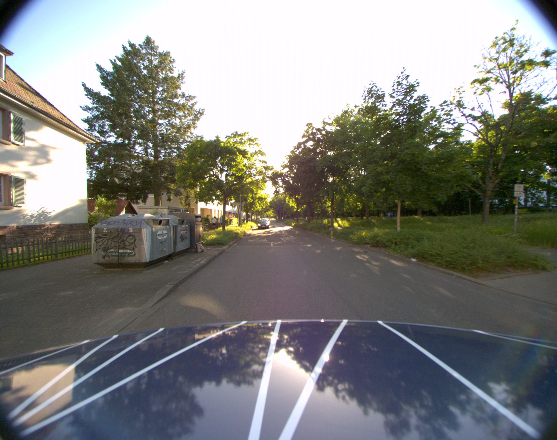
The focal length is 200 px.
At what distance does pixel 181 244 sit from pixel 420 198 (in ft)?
34.2

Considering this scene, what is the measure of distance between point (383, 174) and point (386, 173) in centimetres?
28

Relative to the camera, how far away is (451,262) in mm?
5644

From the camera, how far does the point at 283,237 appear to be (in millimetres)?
17732

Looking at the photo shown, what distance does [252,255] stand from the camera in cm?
913

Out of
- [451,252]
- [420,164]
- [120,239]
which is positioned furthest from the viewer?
[420,164]

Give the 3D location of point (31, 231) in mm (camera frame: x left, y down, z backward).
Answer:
(11856, 424, -9336)

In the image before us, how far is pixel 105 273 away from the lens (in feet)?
18.0

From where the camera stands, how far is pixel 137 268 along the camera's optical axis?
5.34m

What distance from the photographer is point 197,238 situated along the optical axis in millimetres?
8807

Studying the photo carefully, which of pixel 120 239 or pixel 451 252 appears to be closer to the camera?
pixel 120 239

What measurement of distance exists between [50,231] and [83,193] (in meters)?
3.25

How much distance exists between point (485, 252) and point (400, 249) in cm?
261

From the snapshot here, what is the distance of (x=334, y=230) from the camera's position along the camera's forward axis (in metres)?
17.5

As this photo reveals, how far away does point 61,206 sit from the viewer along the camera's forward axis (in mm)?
10999

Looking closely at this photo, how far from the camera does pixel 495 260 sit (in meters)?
5.30

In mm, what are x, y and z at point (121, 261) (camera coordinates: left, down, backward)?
(4272, 1061, -5286)

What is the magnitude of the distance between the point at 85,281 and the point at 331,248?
32.4 feet

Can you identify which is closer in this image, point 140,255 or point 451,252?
point 140,255

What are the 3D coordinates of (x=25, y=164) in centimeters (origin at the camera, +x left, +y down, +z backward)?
(1190, -267, -914)

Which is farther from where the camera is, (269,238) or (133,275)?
(269,238)

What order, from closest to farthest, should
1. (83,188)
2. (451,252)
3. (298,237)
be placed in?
1. (451,252)
2. (83,188)
3. (298,237)

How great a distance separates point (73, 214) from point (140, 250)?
35.4ft
